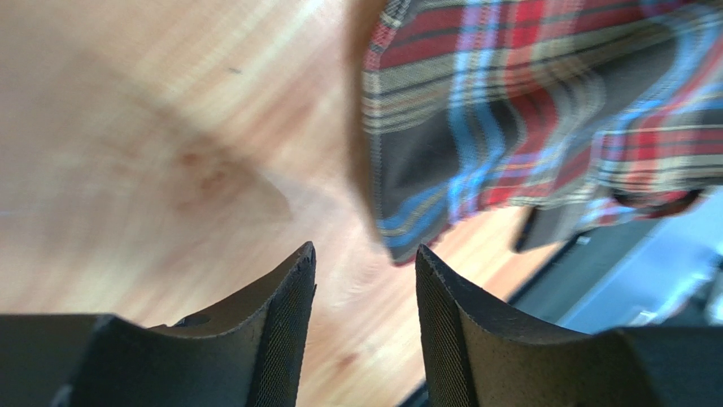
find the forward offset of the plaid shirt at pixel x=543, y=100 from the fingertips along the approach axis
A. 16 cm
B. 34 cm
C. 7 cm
C.
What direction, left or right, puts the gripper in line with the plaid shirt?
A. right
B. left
A.
